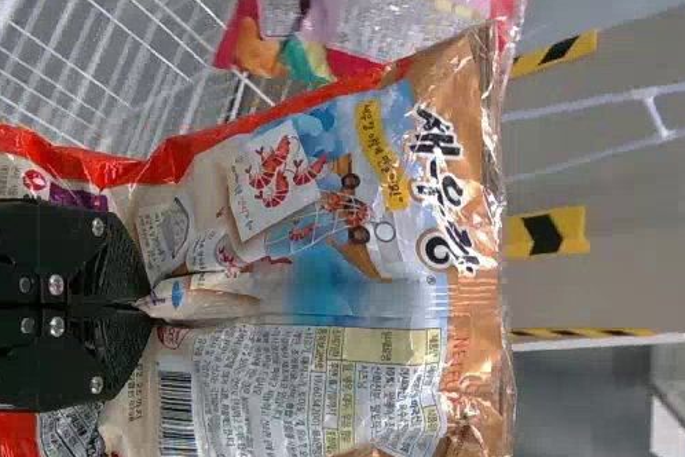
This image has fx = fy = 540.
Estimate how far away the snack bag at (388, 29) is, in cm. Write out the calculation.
Physical span ≈ 22.0 cm
Opposite edges: (226, 29), (519, 29)
Span in the image = 519 - 226 = 293 px
Distance from the camera = focal length · physical span / span in the image = 540 · 22.0 / 293 = 40.5 cm
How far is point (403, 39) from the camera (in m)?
0.383
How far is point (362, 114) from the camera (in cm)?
17.2
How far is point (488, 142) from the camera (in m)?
0.173
